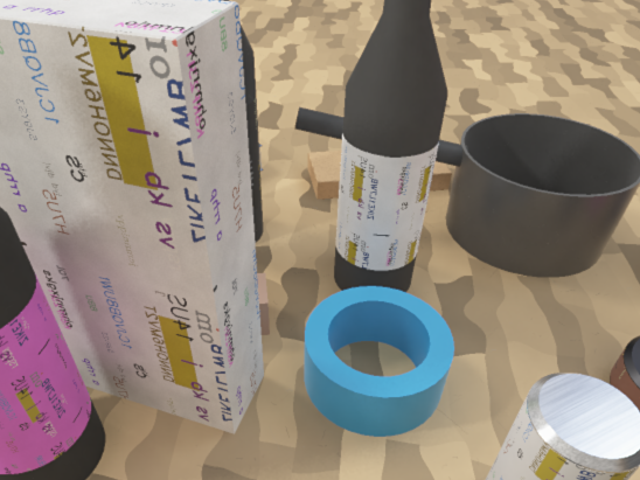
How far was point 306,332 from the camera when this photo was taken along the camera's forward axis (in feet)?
1.259

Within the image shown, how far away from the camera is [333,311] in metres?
0.403

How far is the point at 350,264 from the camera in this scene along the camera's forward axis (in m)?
0.465

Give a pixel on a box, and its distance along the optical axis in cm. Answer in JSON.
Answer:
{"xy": [95, 162], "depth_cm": 25.1}

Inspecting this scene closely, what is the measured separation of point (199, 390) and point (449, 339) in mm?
185

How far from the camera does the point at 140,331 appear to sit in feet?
1.063

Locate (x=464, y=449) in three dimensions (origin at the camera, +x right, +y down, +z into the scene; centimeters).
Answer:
(10.3, 15.0, 36.3)

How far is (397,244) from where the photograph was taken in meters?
0.442

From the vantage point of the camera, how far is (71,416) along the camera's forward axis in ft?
1.001

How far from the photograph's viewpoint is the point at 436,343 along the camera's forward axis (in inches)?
14.91

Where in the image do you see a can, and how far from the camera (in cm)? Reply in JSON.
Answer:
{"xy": [556, 472], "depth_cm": 22.8}

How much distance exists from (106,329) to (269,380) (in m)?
0.134

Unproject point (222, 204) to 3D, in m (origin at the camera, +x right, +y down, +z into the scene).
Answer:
(-0.051, -0.018, 0.269)

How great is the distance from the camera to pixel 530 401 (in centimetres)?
24.2

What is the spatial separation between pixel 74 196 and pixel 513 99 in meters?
0.772
